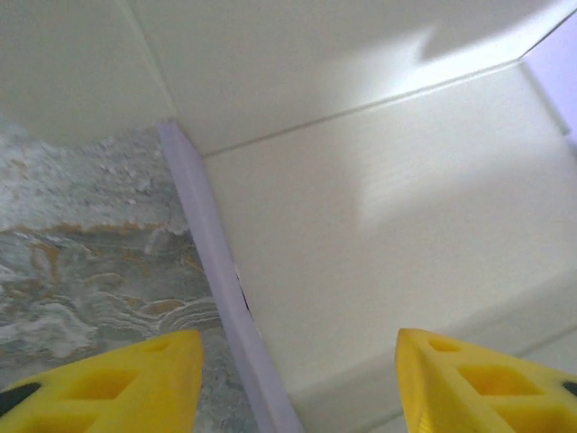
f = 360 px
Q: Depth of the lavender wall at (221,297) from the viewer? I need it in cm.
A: Somewhere near 11.6 centimeters.
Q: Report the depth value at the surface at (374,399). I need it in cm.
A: Estimated at 15.2 centimeters.
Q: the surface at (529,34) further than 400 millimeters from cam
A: nope
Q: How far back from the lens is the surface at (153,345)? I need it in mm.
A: It's 81 millimeters away.
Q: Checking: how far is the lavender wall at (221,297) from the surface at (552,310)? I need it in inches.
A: Around 6.2 inches.
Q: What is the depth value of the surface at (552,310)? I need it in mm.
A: I'd estimate 168 millimeters.
